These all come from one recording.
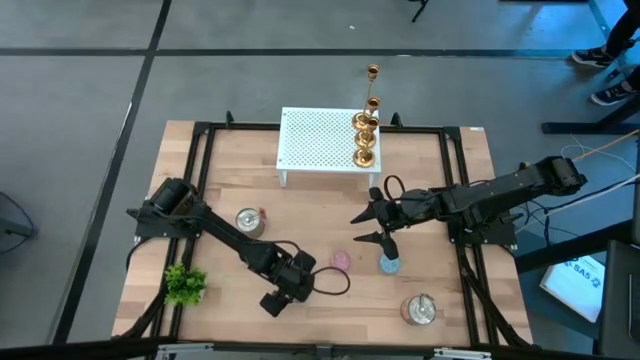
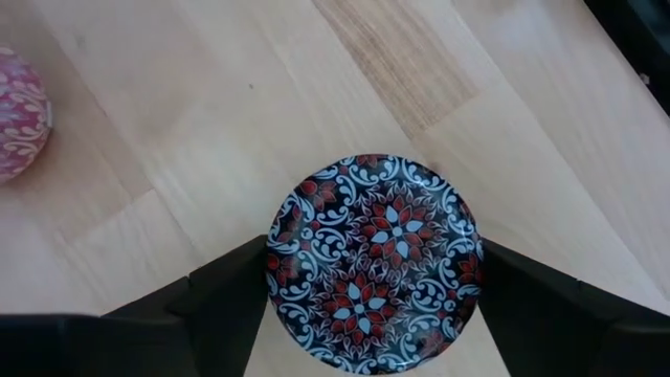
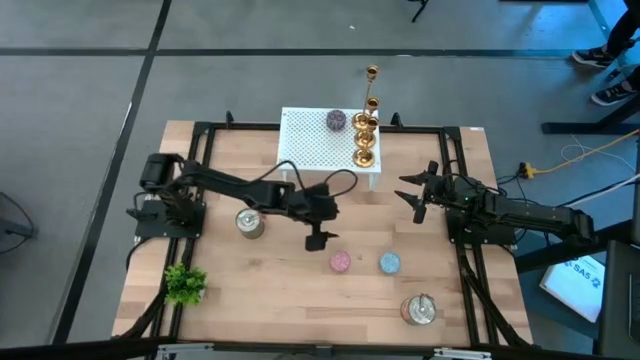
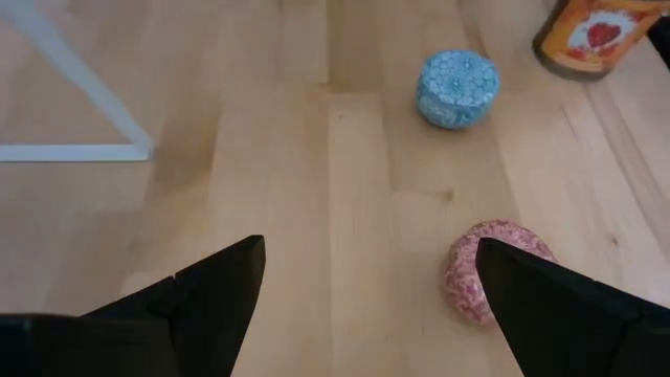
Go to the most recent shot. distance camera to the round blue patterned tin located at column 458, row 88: 26.1 cm
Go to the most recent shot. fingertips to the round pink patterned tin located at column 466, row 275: 11.0 cm
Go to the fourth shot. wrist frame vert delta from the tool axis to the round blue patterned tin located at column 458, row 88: 4.1 cm up
